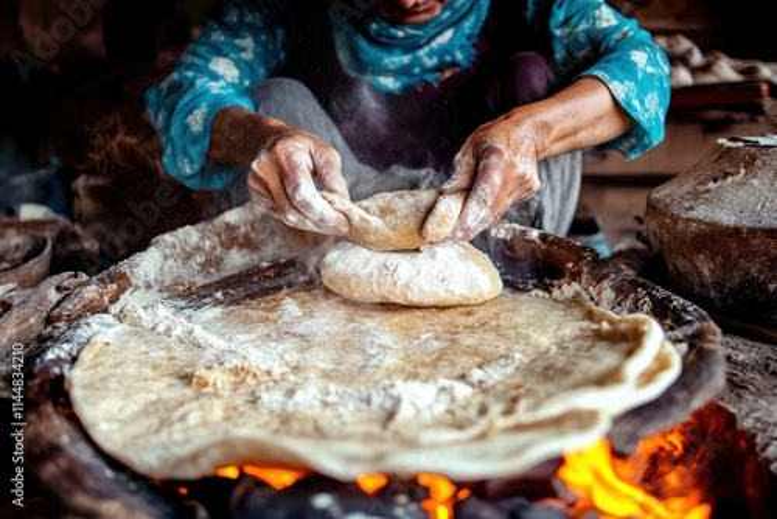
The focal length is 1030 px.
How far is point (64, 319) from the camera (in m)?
1.03
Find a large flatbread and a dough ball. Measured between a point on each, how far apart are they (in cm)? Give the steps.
Large flatbread: at (362, 384), depth ≈ 91.6 cm
Dough ball: at (411, 275), depth ≈ 107.5 cm
Difference across the image ≈ 10.5 cm
Depth difference = 107.5 - 91.6 = 15.9 cm
Total distance = √(difference across the image² + depth difference²) = √(10.5² + 15.9²) = 19.1 cm
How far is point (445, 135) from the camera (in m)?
1.48
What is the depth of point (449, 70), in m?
1.47
